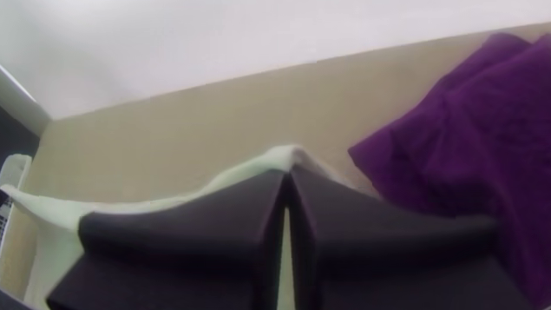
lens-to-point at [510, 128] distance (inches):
5.9
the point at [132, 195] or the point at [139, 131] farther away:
point at [139, 131]
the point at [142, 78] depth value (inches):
25.0
